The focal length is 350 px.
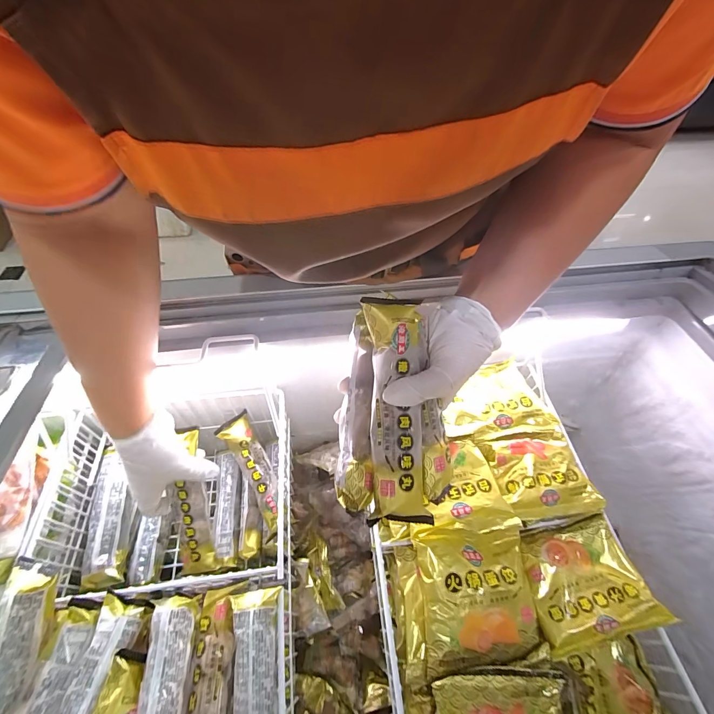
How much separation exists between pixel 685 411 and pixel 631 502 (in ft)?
0.660

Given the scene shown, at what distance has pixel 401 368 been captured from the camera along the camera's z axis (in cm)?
29.0

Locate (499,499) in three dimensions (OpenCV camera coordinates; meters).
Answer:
(0.160, 0.160, 0.395)

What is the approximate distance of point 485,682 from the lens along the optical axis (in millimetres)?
310

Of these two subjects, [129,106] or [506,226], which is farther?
[506,226]

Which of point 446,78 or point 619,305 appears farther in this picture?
point 619,305

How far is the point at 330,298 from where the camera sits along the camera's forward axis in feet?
1.466

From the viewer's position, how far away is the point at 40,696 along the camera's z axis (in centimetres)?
30.2

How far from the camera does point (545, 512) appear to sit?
39.9 cm

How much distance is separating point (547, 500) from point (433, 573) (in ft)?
0.526

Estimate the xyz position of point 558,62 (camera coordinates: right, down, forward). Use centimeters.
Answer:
(9.3, -13.5, 16.1)

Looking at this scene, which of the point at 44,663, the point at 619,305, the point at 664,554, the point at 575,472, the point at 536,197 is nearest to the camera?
the point at 536,197

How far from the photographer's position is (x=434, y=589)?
0.344m

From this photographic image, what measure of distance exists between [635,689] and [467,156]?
483 millimetres

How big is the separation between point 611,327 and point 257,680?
60.7 centimetres

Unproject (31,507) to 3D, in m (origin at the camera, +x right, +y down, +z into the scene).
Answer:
(-0.368, 0.171, 0.397)

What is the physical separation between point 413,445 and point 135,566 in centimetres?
43.6

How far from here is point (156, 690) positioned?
298mm

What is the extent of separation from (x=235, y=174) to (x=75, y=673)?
44.0 centimetres

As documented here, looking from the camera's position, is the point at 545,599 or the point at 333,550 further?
the point at 333,550

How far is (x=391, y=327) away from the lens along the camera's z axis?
0.294m

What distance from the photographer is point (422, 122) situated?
176mm

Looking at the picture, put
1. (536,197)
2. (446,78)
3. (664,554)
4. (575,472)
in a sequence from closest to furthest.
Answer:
1. (446,78)
2. (536,197)
3. (575,472)
4. (664,554)
